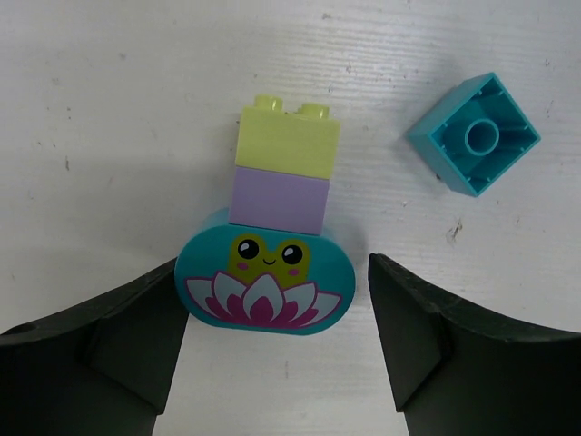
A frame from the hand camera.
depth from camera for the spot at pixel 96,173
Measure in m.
0.140 m
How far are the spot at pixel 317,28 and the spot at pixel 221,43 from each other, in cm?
3.7 cm
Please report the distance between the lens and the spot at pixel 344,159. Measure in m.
0.147 m
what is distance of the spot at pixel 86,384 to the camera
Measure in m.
0.074 m
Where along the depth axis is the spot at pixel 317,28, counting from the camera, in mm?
135 mm
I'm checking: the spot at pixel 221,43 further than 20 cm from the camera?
No
